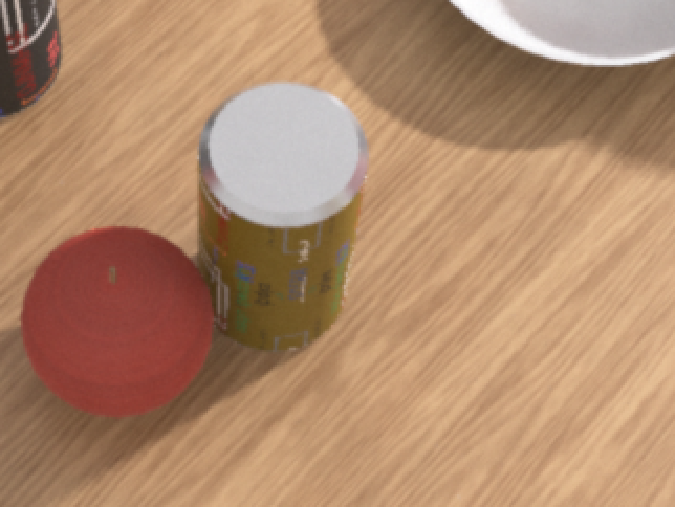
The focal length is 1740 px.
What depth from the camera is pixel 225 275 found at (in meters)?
0.709

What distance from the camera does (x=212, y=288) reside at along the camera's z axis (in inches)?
28.79

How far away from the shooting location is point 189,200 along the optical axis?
0.794 m

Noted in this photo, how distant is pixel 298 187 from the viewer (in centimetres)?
66.0

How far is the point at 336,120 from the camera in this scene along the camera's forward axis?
0.676 m

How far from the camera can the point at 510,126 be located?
825mm

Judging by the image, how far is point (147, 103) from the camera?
81.7 cm

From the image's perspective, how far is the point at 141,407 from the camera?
0.707 m
